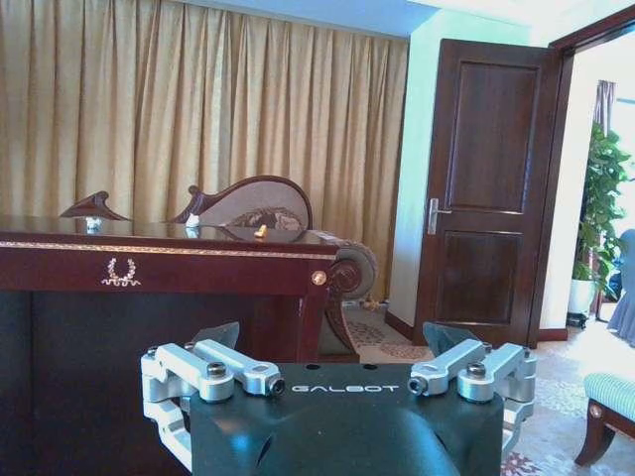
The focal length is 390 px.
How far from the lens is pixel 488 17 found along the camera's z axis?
266.3 cm

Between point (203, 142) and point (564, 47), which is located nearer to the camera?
point (564, 47)

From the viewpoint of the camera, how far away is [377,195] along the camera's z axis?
3.508 metres

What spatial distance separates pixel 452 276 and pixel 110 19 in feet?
10.094

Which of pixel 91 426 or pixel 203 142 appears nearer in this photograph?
pixel 91 426

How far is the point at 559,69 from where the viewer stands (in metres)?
2.520

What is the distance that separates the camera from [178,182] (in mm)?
3071

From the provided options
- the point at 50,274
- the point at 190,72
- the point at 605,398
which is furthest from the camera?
the point at 190,72

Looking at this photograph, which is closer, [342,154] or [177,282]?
[177,282]

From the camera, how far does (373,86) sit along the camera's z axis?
3.380m

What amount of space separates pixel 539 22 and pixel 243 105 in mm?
2238

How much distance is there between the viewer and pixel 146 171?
301.8 cm

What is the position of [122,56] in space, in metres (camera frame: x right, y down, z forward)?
(-1.420, -1.374, 2.865)

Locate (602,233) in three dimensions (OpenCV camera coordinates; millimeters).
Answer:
(2408, -57, 3209)

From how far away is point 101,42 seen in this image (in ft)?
9.295

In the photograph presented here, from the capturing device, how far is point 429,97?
2.660m

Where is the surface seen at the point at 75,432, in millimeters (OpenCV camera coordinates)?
(-865, 702, 1401)

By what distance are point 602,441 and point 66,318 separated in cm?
203.5

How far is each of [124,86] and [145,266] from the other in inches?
95.12

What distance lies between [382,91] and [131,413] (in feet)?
10.028

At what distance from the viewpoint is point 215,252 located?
3.520 feet

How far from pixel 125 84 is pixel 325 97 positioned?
1.565 meters

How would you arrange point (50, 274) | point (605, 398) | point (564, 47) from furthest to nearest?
point (564, 47) > point (605, 398) > point (50, 274)
